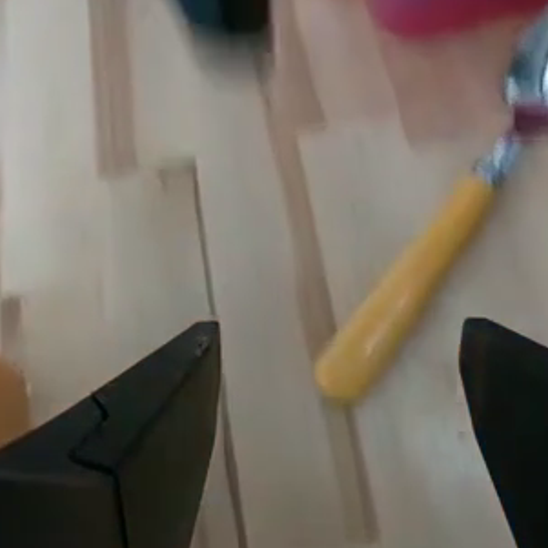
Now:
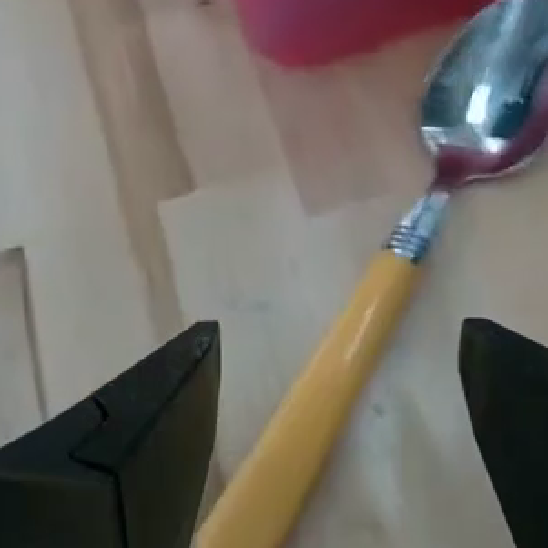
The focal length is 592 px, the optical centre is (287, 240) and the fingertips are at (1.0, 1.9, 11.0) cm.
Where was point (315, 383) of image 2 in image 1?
[408, 268]
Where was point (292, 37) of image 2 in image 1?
[409, 15]
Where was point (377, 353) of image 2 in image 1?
[460, 250]
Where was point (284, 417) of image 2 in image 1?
[387, 287]
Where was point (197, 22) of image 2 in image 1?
[333, 4]
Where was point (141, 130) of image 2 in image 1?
[286, 79]
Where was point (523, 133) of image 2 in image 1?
out of view
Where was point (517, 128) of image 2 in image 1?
out of view
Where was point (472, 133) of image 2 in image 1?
[544, 94]
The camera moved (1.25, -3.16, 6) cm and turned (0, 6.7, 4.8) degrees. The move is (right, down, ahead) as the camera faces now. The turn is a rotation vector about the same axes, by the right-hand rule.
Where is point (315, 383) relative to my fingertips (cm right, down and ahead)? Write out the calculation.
In image 1: (408, 268)
Lens distortion: small
With the camera's turn undone = (408, 268) rotated by (0, -6.7, -4.8) degrees = (339, 260)
Shift in y = 260 - 383 = -123 px
Pixels from centre = 260 - 240 = 20 px
Depth = (focal length * move down - pixels from centre * move ahead) / shift = (592 * (-3.16) - 20 * 6) / (-123) = (-1870.72 - 120) / (-123) = -1990.72 / (-123) = 16.2 cm
Right of the camera = (x - centre x) * depth / focal length = (315 - 287) * 16.2 / 592 = 0.8 cm
Down from the camera = (y - centre y) * depth / focal length = (383 - 240) * 16.2 / 592 = 3.9 cm
Offset = (right, down, depth) - fingertips = (0.8, 3.9, 16.2) - (1.0, 1.9, 11.0) = (-0.2, 2.0, 5.2) cm
Would closing now pinch that exact spot? no
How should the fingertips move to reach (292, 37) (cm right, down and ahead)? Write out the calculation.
In image 1: (409, 15)
Lens distortion: small
With the camera's turn undone = (409, 15) rotated by (0, -6.7, -4.8) degrees = (319, 12)
Shift in x = 319 - 292 = 27 px
Pixels from centre = 319 - 287 = 32 px
Depth = (focal length * move right - pixels from centre * move ahead) / shift = (592 * 1.25 - 32 * 6) / 27 = (740 - 192) / 27 = 548 / 27 = 20.3 cm
Right of the camera = (x - centre x) * depth / focal length = (292 - 287) * 20.3 / 592 = 0.2 cm
Down from the camera = (y - centre y) * depth / focal length = (37 - 240) * 20.3 / 592 = -7.0 cm
Offset = (right, down, depth) - fingertips = (0.2, -7.0, 20.3) - (1.0, 1.9, 11.0) = (-0.8, -8.9, 9.3) cm
Would closing now pinch that exact spot? no
